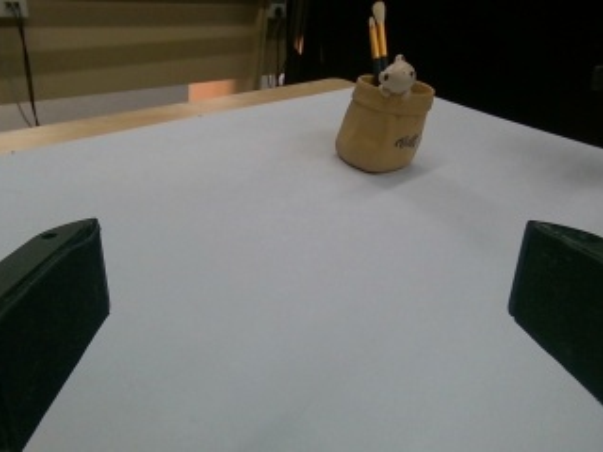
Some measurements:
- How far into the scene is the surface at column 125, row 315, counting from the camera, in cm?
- 20.8 centimetres.
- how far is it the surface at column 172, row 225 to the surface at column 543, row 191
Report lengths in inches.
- 14.3 inches.
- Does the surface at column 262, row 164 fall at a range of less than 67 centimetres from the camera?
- Yes.
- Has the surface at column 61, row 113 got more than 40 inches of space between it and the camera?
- Yes.
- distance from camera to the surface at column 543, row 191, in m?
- 0.427 metres.
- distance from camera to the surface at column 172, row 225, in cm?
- 28.2 centimetres.
